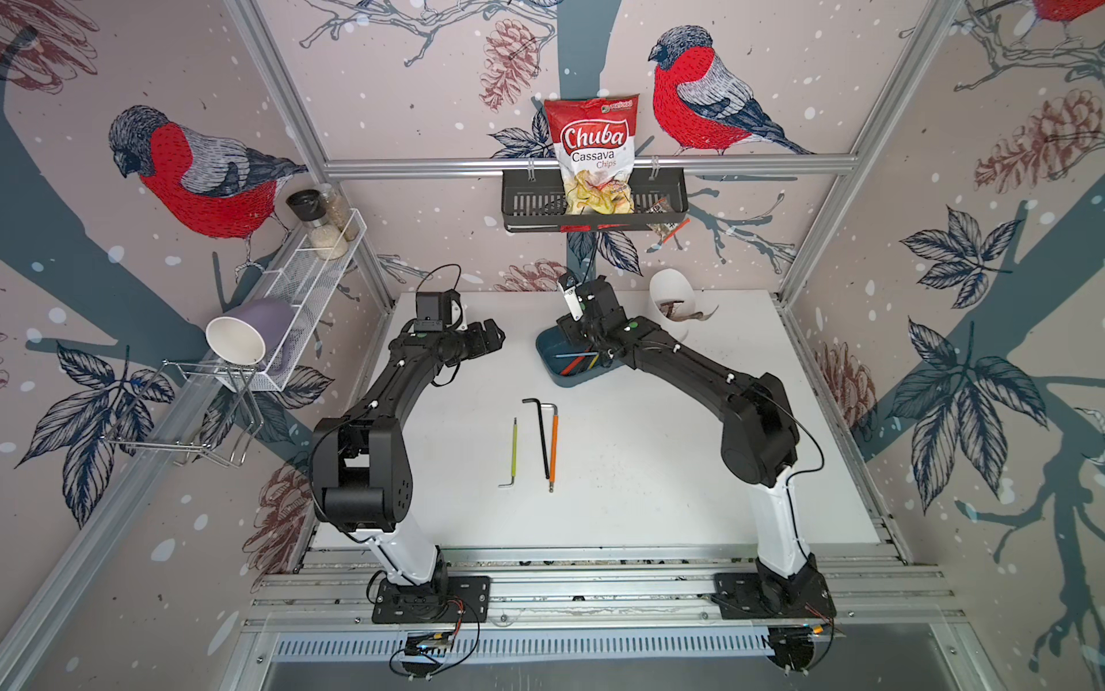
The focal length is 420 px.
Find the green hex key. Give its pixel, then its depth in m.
(515, 430), 0.964 m
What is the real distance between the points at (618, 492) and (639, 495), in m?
0.043
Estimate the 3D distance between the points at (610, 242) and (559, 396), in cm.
45.5
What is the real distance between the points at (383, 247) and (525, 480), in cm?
73.3
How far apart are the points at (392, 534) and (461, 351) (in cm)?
35.6
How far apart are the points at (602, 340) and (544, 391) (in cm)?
37.7
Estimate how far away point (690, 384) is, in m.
0.598
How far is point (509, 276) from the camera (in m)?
1.236
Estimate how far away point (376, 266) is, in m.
1.172
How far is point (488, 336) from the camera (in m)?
0.845
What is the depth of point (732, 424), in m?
0.529
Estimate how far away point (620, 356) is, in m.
0.691
